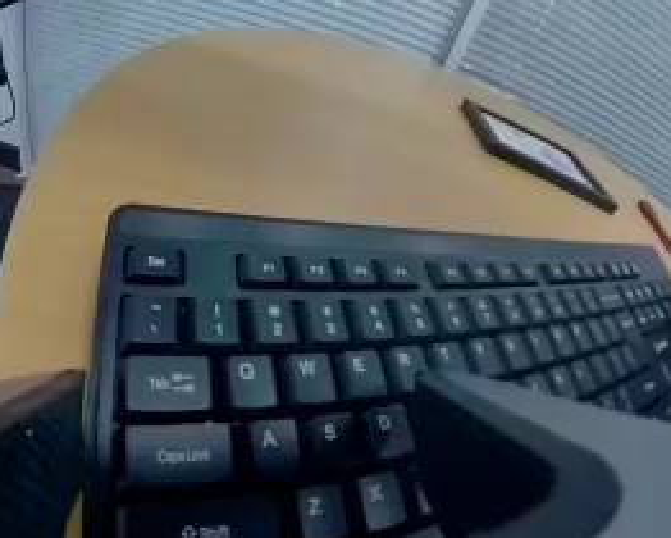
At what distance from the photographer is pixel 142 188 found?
0.584 feet

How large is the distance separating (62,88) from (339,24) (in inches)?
30.42

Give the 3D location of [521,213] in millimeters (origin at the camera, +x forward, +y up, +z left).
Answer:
(340, 45, -167)

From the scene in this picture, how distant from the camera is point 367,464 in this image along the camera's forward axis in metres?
0.11

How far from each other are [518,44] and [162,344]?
0.95 m

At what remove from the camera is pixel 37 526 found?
0.06m

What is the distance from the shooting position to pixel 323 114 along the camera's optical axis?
325mm

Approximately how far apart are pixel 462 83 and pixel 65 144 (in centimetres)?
70.1

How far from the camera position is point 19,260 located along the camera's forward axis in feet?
0.40

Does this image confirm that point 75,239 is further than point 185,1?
No

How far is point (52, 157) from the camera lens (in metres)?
0.16

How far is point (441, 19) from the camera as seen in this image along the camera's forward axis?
0.73 m

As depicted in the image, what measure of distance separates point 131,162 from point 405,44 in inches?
30.60

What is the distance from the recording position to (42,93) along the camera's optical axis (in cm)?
81.5

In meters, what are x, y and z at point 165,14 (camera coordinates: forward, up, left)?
(0.697, 0.580, 0.374)

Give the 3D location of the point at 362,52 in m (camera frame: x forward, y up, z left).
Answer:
(0.552, 0.336, -0.053)

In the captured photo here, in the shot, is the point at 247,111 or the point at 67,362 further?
the point at 247,111

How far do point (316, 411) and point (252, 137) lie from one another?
0.657 ft

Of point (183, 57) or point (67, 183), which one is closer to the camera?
point (67, 183)

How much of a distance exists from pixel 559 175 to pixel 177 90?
0.43 metres

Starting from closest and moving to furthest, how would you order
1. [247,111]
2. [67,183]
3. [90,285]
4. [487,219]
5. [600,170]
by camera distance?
[90,285] < [67,183] < [247,111] < [487,219] < [600,170]

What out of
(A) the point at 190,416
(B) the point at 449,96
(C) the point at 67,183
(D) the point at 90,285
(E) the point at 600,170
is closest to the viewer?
(A) the point at 190,416

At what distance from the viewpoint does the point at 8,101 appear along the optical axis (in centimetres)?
75.3
